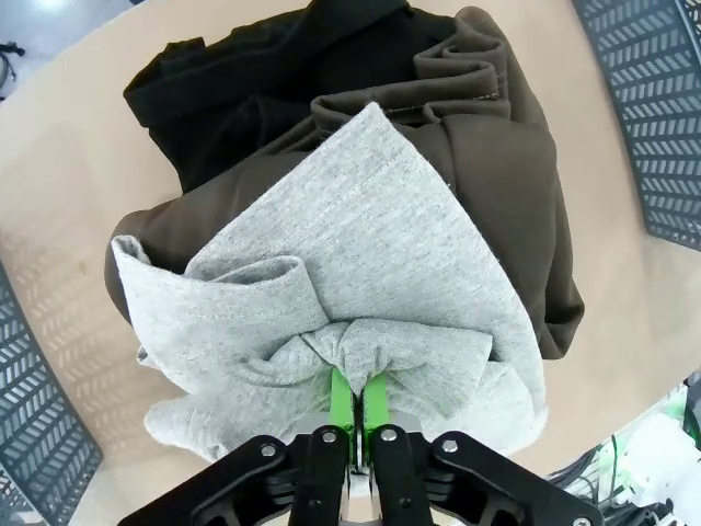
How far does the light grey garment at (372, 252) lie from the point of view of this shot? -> 117 mm
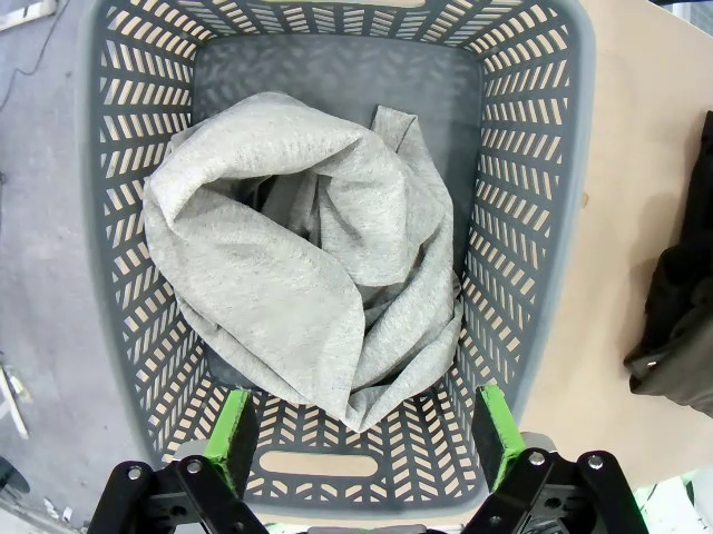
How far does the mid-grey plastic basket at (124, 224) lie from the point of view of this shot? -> 184 mm
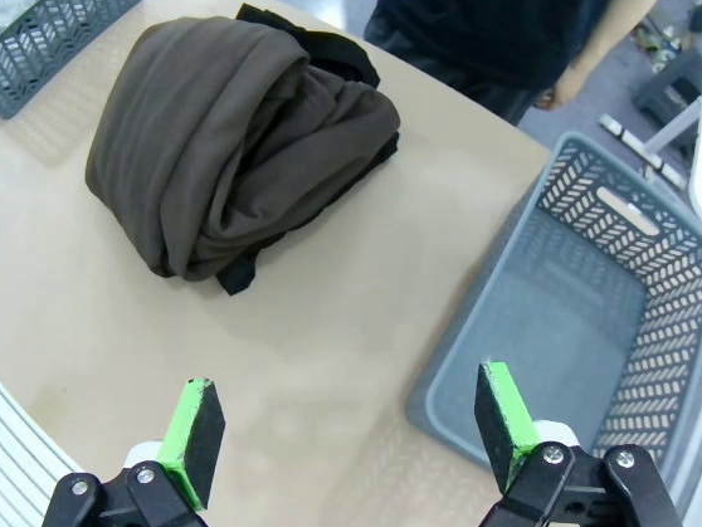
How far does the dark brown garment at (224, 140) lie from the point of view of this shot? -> 315 mm
